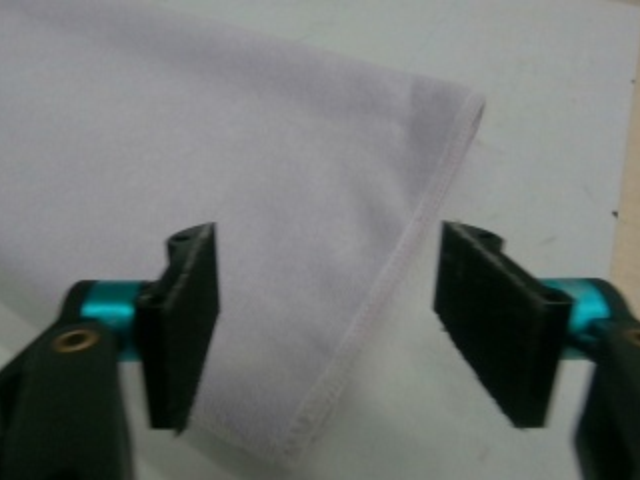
Prompt: The stitched hem seen at (401, 271) is how far from the camera in inches?
Response: 6.7in

Prompt: Depth ordering question: the point at (463, 321) in front of the point at (21, 291) relative to the camera? Yes or no?
Response: yes

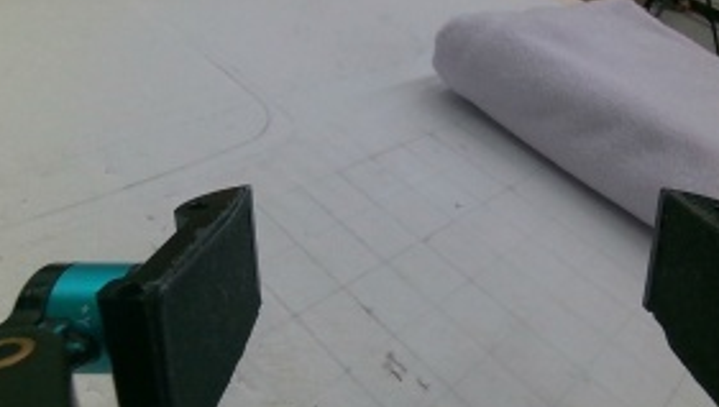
Prompt: The point at (589, 75) is how far from the camera in inches?
Response: 9.6in

Prompt: Depth ordering question: the towel seen at (653, 124) in front of the point at (369, 359) relative to the camera? Yes or no?
Response: no

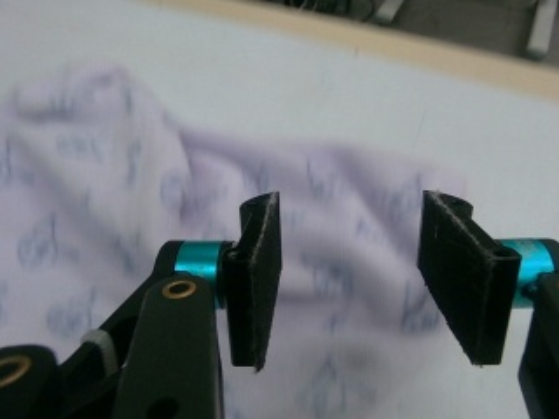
Prompt: The towel seen at (205, 217) is how far from the camera in inches?
Response: 8.6in

Prompt: Depth ordering question: the point at (74, 327) in front of the point at (278, 166) relative to the camera? Yes or no?
Response: yes

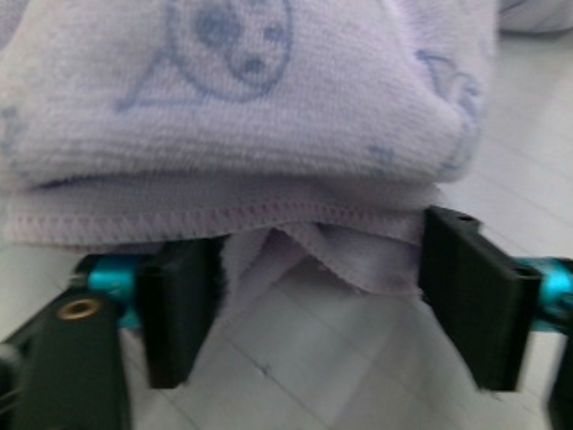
Prompt: The cloth seen at (215, 117) is how far from the camera in inches?
Response: 2.5in

Prompt: Depth ordering question: the point at (360, 398) in front of the point at (543, 117) relative to the camera? Yes or no?
Response: yes

